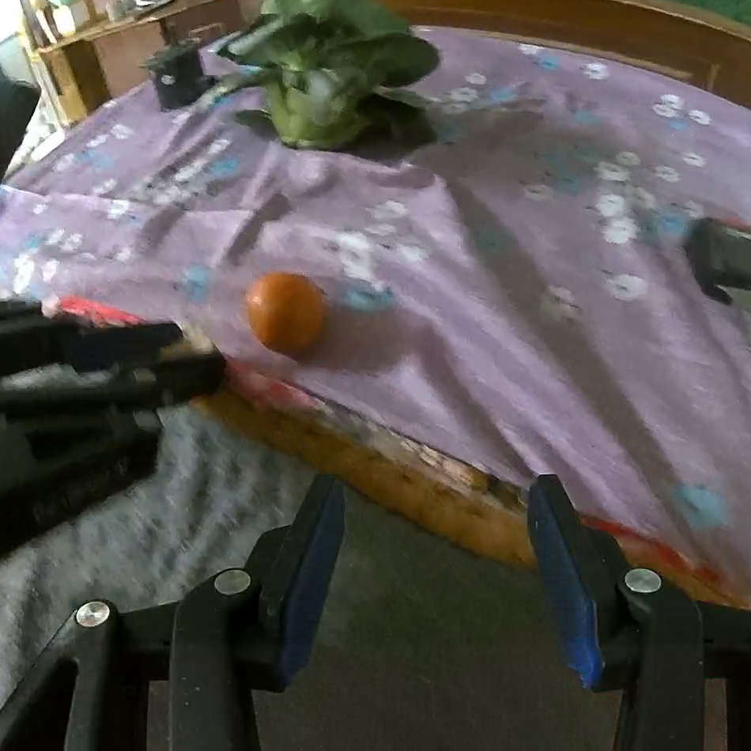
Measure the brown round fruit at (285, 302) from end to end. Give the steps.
Actual span ≈ 3.2 cm
Opposite edges: (279, 351), (289, 273)
Span in the image = √((289 - 279)² + (351 - 273)²) = 79 px
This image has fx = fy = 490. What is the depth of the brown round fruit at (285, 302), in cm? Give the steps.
Distance = focal length × actual span / span in the image = 490 × 3.2 / 79 = 19.8 cm
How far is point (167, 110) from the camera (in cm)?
39.5
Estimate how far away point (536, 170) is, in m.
0.285
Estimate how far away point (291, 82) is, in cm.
26.6
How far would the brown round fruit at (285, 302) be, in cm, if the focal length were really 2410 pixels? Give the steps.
Distance = focal length × actual span / span in the image = 2410 × 3.2 / 79 = 97.6 cm
